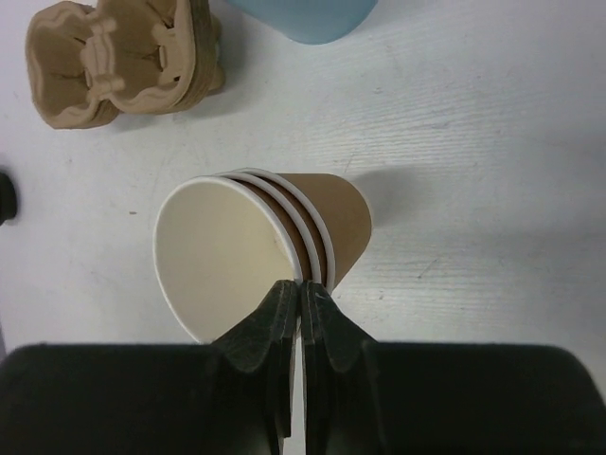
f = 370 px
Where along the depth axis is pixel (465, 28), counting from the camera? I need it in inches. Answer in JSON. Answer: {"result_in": 9.5}
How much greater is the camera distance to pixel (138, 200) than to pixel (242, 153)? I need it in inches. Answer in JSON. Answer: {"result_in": 3.0}
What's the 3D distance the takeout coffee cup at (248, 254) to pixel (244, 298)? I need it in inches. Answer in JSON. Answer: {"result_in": 1.0}
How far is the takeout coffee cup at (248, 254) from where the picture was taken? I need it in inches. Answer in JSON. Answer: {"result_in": 8.6}
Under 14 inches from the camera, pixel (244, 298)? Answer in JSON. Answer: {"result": true}
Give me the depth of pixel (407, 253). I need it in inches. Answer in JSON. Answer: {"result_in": 11.2}
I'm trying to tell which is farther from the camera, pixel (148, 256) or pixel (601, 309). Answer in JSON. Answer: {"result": "pixel (148, 256)"}
